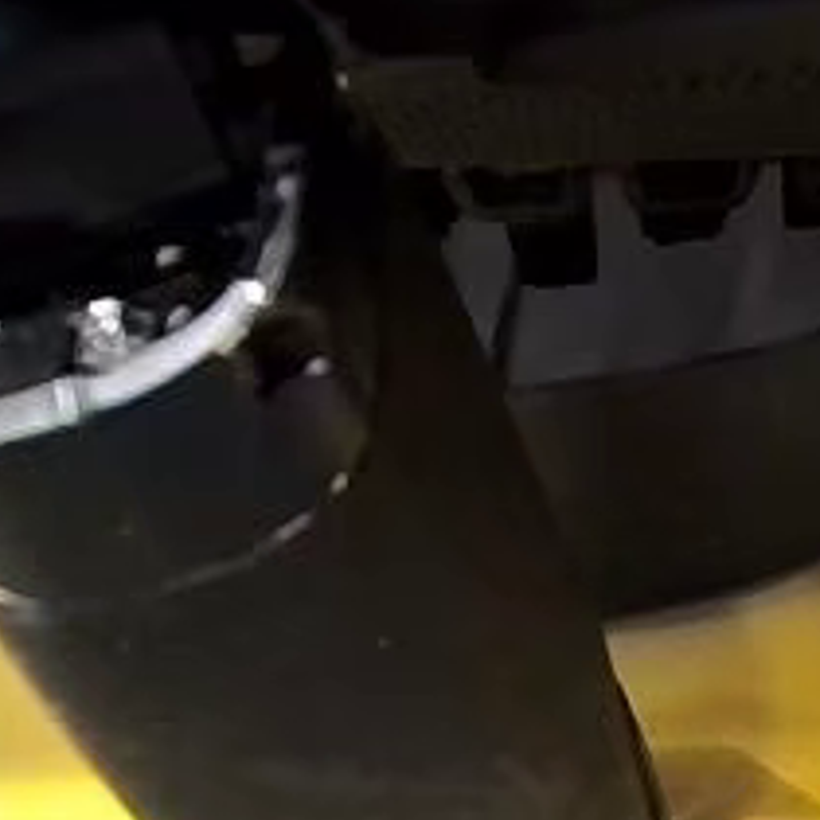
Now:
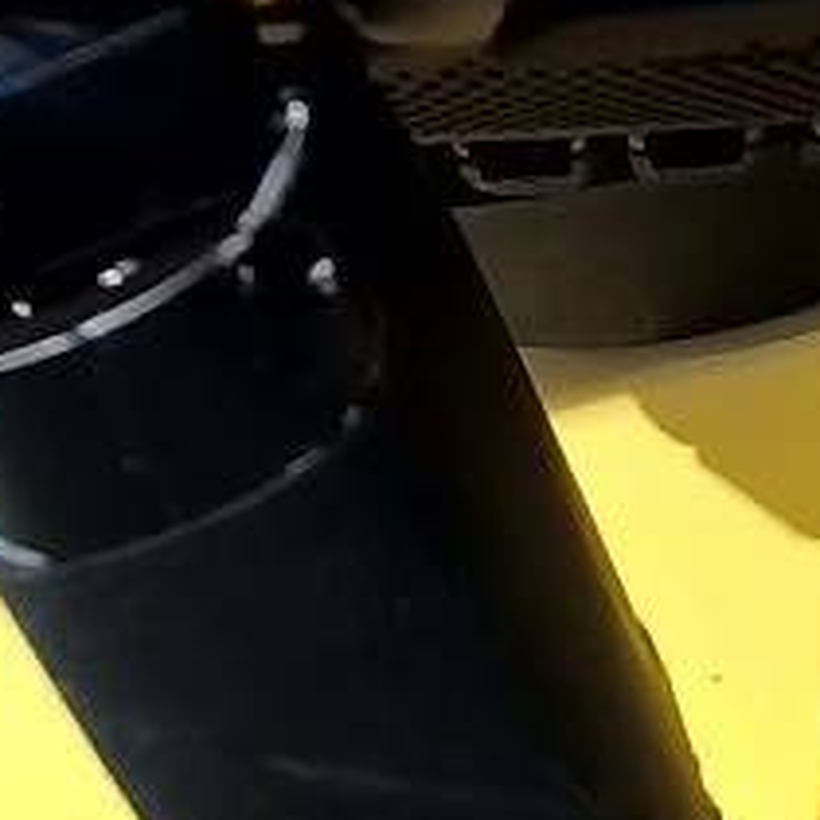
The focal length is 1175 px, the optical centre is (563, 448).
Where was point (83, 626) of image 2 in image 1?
on the gripper
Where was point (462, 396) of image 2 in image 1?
on the gripper
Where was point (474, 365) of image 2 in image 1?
on the gripper
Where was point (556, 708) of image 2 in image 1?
on the gripper
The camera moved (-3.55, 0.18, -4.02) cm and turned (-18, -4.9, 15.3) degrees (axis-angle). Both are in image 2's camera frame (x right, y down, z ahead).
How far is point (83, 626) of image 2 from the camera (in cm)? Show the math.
Same point in image 1: it moves with the camera, so can't triangulate
Depth ≈ 5.9 cm
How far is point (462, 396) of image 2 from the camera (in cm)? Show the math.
Same point in image 1: it moves with the camera, so can't triangulate
Depth ≈ 6.3 cm
